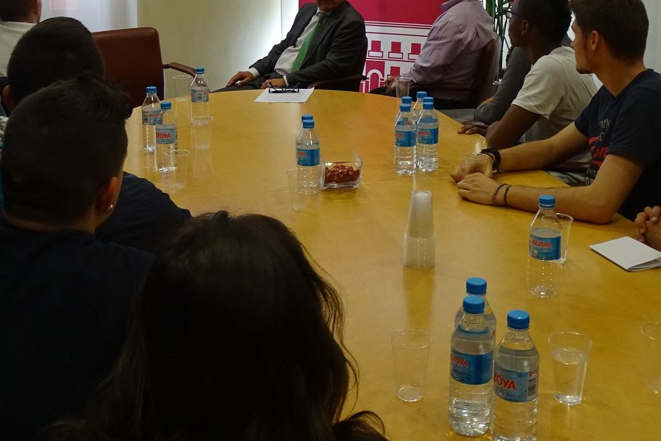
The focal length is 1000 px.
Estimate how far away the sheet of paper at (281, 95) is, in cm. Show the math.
Endpoints: (259, 95), (310, 95)
Physical size ≈ 22.7 cm
Apparent size = 310 - 259 = 51 px
Depth = focal length * physical size / apparent size = 1000 * 22.7 / 51 = 445.1 cm
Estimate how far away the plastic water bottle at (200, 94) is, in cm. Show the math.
Endpoints: (198, 66), (200, 121)
Physical size ≈ 22.2 cm
Apparent size = sqrt((200 - 198)^2 + (121 - 66)^2) = 55 px
Depth = focal length * physical size / apparent size = 1000 * 22.2 / 55 = 403.6 cm
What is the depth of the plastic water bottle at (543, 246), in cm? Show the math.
Endpoints: (546, 194), (544, 297)
Physical size ≈ 22.9 cm
Apparent size = sqrt((546 - 544)^2 + (297 - 194)^2) = 103 px
Depth = focal length * physical size / apparent size = 1000 * 22.9 / 103 = 222.3 cm
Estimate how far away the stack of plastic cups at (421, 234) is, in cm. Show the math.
Endpoints: (419, 190), (419, 269)
Physical size ≈ 18.3 cm
Apparent size = 269 - 190 = 79 px
Depth = focal length * physical size / apparent size = 1000 * 18.3 / 79 = 231.6 cm
